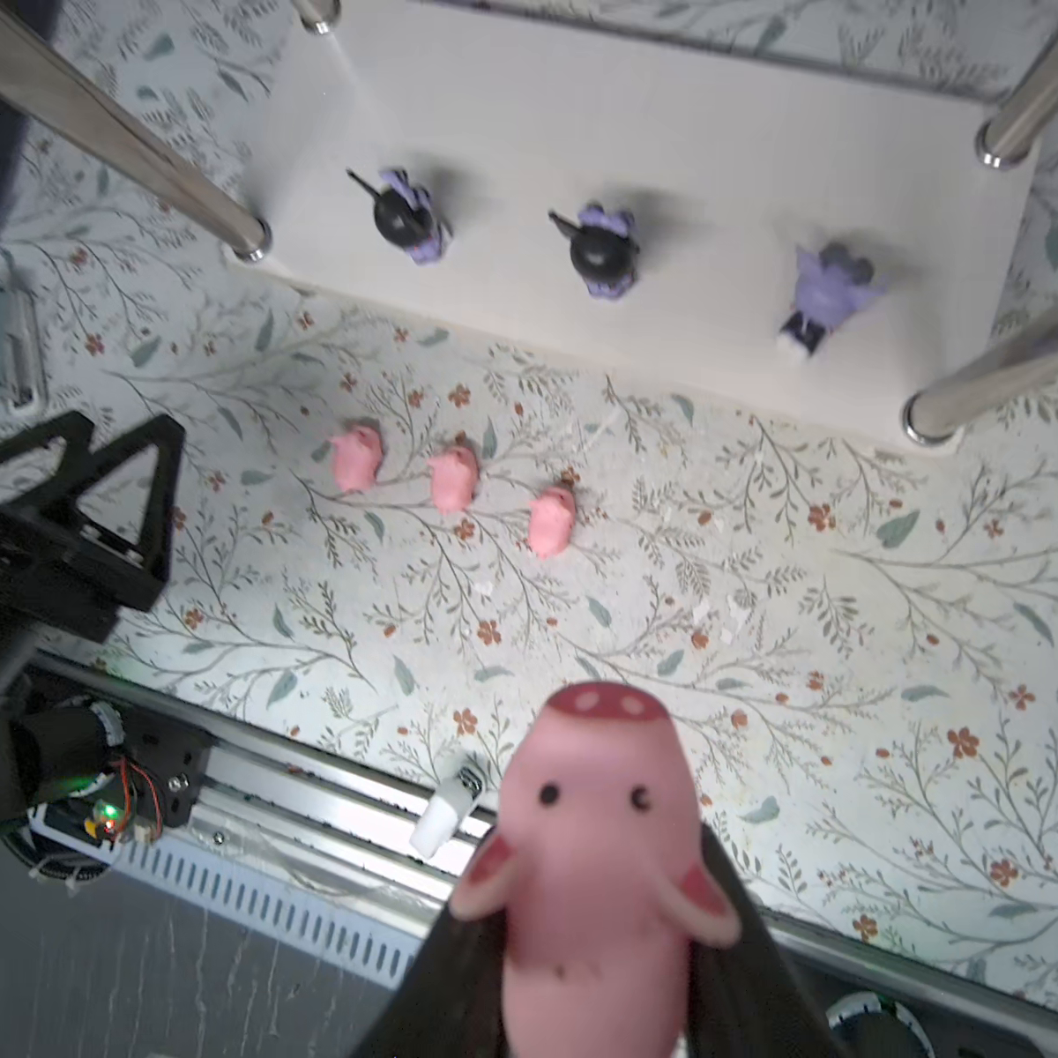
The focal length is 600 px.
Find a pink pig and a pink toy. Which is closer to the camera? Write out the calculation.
Pink pig: pixel (605, 887), depth: about 7.2 cm
Pink toy: pixel (451, 465), depth: about 42.5 cm
Depths: 7.2 < 42.5
Closer to the camera: pink pig
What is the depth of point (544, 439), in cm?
44.3
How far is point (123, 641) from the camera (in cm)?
48.3
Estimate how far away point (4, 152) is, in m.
0.583
